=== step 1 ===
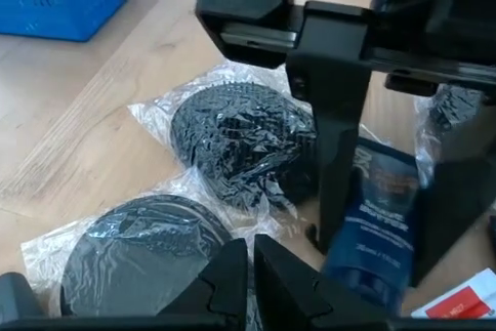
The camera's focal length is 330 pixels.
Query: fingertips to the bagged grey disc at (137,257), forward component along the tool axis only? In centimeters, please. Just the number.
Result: 2.5
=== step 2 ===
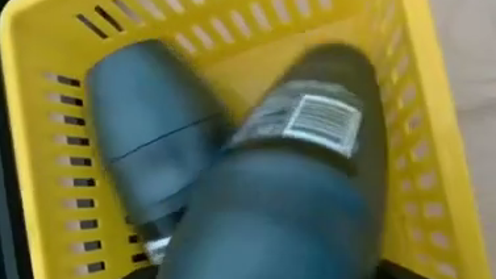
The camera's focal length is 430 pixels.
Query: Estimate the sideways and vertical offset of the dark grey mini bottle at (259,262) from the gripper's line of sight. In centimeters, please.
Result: left by 0.4; up by 1.9
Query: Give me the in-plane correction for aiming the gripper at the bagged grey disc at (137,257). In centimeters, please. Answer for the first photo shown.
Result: left by 4.4; down by 2.0
